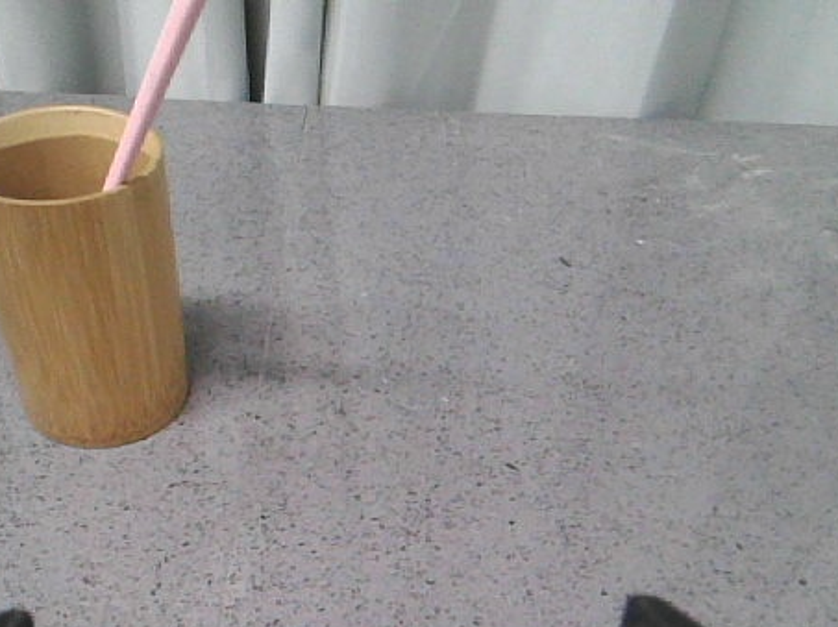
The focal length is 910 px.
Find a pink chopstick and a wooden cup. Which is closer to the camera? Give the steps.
Pink chopstick: pixel (169, 36), depth ≈ 28.5 cm
Wooden cup: pixel (78, 269), depth ≈ 34.7 cm
Comparison: 28.5 < 34.7
Closer: pink chopstick
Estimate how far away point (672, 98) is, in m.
0.672
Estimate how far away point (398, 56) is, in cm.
66.5
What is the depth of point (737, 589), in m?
0.370
